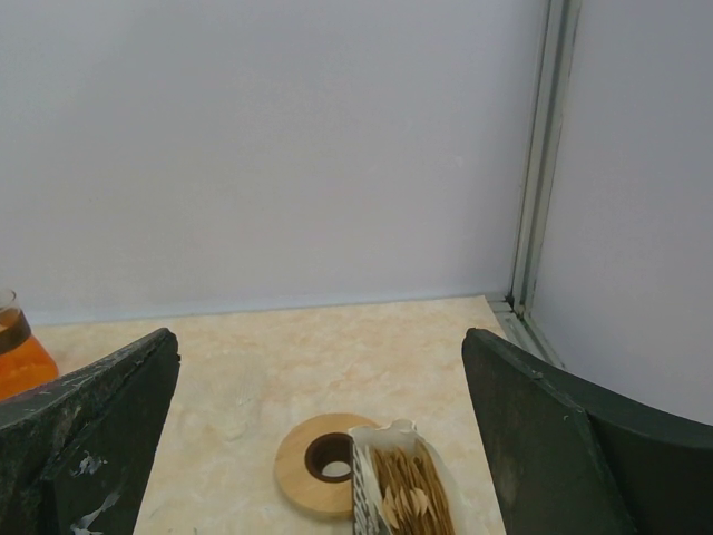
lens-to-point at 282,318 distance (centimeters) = 74
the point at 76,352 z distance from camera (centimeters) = 68
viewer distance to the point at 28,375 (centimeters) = 59
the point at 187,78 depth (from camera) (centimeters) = 62
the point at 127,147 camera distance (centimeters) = 65
